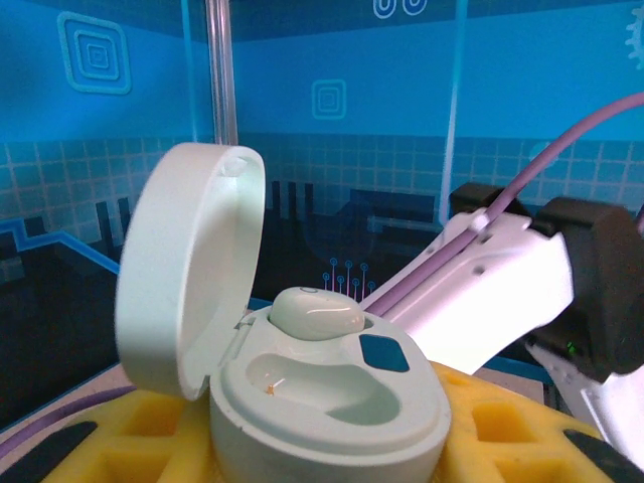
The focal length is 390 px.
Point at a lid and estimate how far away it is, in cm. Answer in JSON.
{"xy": [168, 230], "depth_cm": 5.0}
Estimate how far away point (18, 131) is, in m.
0.557
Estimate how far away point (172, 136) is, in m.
0.797
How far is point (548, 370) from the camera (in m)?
0.298
